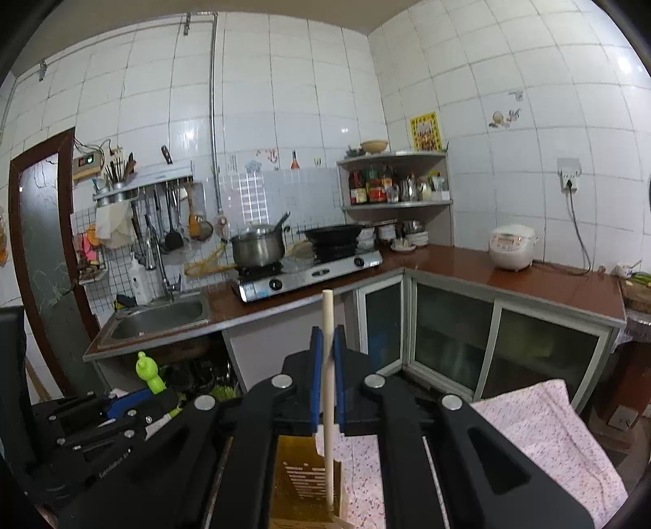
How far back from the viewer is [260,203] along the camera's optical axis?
1392 mm

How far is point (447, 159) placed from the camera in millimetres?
1406

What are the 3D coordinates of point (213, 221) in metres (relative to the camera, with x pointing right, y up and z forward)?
(-0.615, 0.249, 1.256)

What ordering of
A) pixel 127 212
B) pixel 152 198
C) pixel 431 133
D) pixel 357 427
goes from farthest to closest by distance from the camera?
pixel 431 133
pixel 152 198
pixel 127 212
pixel 357 427

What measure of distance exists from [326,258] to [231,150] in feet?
2.701

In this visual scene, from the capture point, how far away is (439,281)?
1054 mm

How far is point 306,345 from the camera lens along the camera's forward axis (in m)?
1.099

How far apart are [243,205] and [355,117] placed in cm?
106.1

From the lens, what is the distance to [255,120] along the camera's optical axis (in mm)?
1276

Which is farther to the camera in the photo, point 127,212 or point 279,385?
point 127,212

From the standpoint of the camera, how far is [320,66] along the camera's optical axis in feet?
4.578

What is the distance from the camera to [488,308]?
0.861 m

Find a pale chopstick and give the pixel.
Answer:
(328, 390)

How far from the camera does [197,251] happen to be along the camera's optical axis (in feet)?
4.041

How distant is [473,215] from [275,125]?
135.1 centimetres

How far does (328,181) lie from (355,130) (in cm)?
48.2

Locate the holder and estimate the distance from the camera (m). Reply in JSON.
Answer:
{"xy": [301, 476], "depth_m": 0.205}

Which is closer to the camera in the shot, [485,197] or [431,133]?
[485,197]

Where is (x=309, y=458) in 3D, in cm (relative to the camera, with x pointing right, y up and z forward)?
(-1.7, -18.9, 19.5)

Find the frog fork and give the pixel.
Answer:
(149, 372)
